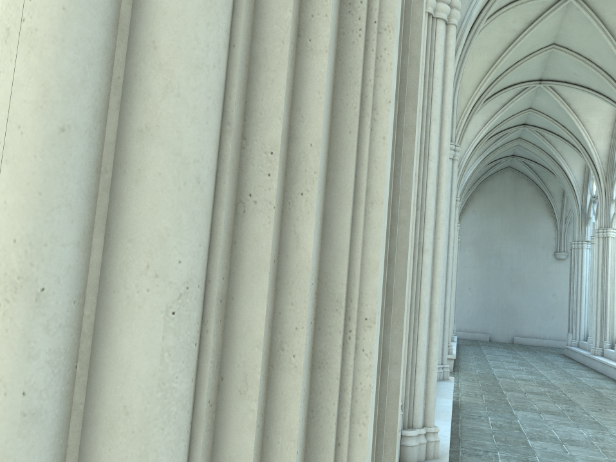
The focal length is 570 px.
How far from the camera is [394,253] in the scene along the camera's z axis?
3.81 ft

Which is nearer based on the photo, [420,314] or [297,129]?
[297,129]

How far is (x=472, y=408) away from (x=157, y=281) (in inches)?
341

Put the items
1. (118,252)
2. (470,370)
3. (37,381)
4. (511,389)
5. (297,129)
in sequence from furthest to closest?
(470,370), (511,389), (297,129), (118,252), (37,381)

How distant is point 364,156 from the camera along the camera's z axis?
2.54ft

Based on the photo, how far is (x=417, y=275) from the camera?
439 cm

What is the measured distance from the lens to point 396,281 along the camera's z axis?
1.16m

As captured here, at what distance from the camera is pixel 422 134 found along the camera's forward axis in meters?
4.46

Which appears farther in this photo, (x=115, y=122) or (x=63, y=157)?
(x=115, y=122)

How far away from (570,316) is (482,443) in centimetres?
1541

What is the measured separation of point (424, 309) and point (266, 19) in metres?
3.86

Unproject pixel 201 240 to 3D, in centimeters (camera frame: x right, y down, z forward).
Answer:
(-13, 1, 67)

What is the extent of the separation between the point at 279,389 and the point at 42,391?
0.27m

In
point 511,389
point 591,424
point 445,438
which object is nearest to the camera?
point 445,438

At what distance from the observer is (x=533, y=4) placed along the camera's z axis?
11610 mm

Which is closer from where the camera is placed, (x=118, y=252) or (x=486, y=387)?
(x=118, y=252)

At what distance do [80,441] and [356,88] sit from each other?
547mm

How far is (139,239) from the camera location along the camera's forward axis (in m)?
0.64

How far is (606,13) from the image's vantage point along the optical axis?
37.7 ft

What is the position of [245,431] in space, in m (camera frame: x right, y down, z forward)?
(-0.07, 0.24, 0.68)

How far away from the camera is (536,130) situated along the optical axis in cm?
1960

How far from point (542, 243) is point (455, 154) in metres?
17.7

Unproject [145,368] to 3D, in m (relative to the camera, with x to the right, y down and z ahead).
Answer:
(-0.18, 0.15, 0.63)
